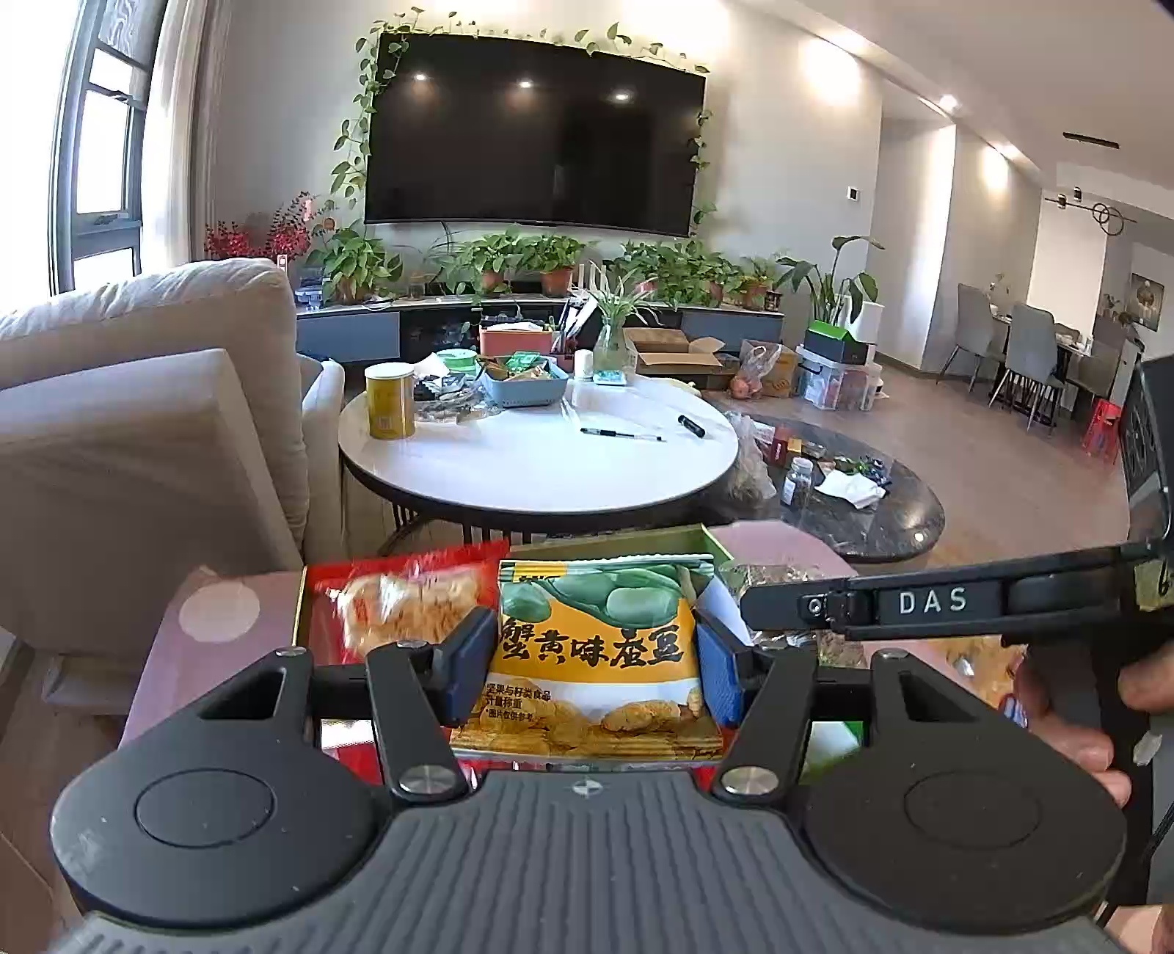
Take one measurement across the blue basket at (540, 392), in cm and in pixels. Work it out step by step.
Physical size ≈ 16.0 cm
Edge pixels: (488, 396), (568, 376)
Size in the image = √((568 − 488)² + (396 − 376)²) = 82 px
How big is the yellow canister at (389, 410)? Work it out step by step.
Physical size ≈ 13.1 cm
Edge pixels: (389, 362), (390, 439)
Size in the image = √((390 − 389)² + (439 − 362)²) = 77 px
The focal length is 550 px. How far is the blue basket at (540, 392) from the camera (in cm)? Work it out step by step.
Depth = focal length × physical size ÷ size in the image = 550 × 16.0 ÷ 82 = 107.3 cm
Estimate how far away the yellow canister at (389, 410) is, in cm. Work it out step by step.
Depth = focal length × physical size ÷ size in the image = 550 × 13.1 ÷ 77 = 93.6 cm
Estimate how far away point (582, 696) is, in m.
0.124
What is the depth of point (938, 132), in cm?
301.3
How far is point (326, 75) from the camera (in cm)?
166.1
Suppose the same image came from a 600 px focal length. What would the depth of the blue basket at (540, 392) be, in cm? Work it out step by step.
Depth = focal length × physical size ÷ size in the image = 600 × 16.0 ÷ 82 = 117.1 cm
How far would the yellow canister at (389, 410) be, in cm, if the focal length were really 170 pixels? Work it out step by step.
Depth = focal length × physical size ÷ size in the image = 170 × 13.1 ÷ 77 = 28.9 cm
